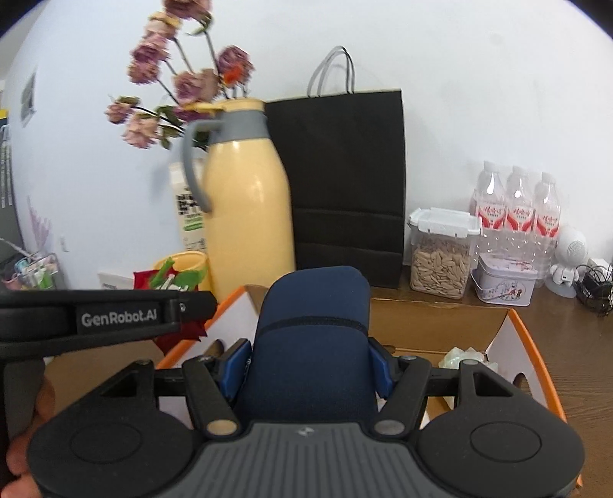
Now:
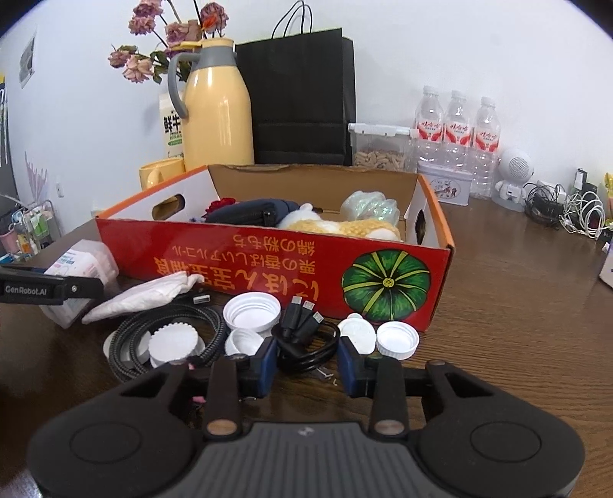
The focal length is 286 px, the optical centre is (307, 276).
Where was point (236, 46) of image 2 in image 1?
[265, 106]
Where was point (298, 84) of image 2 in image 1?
[345, 161]
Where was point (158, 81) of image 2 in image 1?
[167, 147]
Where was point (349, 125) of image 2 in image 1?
[411, 219]
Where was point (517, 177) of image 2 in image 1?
[574, 261]
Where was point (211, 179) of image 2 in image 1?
[252, 303]
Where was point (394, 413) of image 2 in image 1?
on the gripper
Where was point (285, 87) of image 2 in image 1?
[328, 164]
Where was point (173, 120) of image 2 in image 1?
[189, 199]
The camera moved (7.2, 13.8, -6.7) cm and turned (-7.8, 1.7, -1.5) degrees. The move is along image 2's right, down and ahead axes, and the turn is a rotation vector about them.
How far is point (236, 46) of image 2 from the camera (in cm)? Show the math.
Same point in image 1: (265, 106)
Lens distortion: too large to triangulate
Estimated depth ~ 45.9 cm
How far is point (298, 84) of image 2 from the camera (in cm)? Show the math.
Same point in image 1: (345, 161)
Lens distortion: too large to triangulate
Estimated depth ~ 46.8 cm
